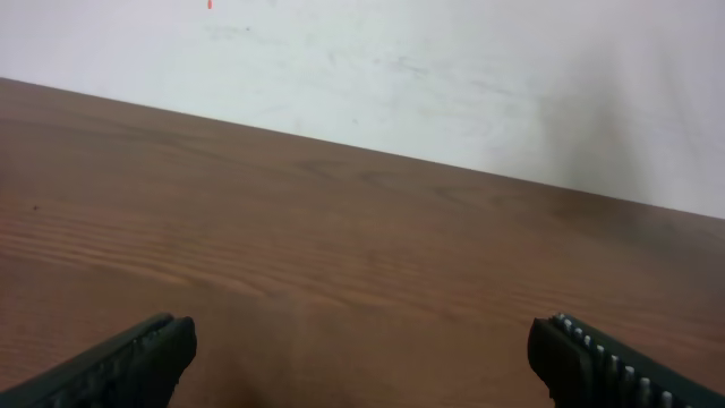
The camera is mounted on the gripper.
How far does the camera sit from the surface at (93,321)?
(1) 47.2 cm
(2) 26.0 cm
2
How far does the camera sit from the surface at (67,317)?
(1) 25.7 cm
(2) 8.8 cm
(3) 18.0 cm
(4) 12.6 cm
1
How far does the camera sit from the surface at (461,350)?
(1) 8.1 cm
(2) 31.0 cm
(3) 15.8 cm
2
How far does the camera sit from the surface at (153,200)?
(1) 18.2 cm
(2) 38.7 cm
2
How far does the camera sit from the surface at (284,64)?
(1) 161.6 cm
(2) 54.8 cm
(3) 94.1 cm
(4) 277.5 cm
2
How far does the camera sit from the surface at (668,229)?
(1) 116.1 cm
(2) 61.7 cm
2
